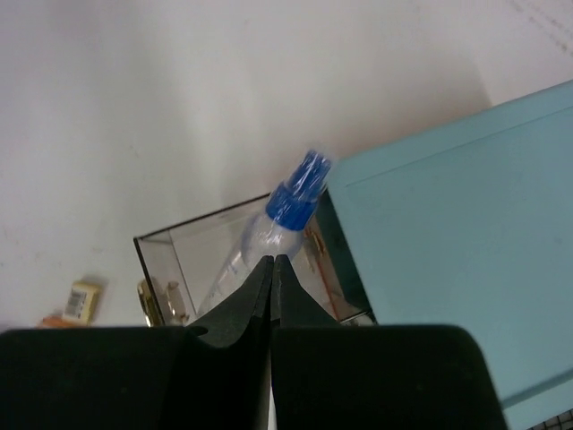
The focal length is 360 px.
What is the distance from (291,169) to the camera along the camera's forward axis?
33.1 cm

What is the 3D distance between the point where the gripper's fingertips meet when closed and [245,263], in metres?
0.05

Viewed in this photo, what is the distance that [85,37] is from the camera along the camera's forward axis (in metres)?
0.33

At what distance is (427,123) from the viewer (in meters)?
0.35

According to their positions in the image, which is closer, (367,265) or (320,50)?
(367,265)

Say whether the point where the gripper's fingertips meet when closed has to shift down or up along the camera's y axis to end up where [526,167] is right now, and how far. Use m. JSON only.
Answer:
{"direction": "up", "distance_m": 0.047}

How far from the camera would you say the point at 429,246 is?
7.19 inches

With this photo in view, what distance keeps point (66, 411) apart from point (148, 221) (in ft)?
1.00

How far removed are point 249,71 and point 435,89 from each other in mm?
185

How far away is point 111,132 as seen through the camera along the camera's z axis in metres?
0.32

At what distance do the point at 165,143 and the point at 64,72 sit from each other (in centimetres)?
11.6

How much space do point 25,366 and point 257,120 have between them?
0.32m

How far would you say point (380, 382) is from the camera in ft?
0.10

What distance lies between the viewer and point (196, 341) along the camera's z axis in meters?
0.04

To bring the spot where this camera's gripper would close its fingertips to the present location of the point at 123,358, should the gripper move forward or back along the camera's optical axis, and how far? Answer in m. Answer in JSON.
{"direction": "back", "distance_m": 0.117}

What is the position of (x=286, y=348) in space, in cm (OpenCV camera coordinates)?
(0.0, 1.2, 3.2)

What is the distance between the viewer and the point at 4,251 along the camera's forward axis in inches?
11.95

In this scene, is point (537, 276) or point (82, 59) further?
point (82, 59)

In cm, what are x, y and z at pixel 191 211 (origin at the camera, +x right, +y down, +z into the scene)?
(-8.8, -0.5, 32.0)

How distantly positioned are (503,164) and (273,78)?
22.5 centimetres

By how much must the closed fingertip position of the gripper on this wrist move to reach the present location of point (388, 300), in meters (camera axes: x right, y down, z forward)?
(0.055, 0.023, 0.029)

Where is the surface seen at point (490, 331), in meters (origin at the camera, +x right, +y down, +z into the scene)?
(0.104, 0.059, 0.181)

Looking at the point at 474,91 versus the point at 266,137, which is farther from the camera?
the point at 474,91

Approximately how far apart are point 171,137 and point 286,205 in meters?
0.20

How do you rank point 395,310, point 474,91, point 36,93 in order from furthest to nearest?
point 474,91 > point 36,93 > point 395,310

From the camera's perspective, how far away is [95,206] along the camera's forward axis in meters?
0.31

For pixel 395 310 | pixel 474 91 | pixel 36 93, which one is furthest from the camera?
pixel 474 91
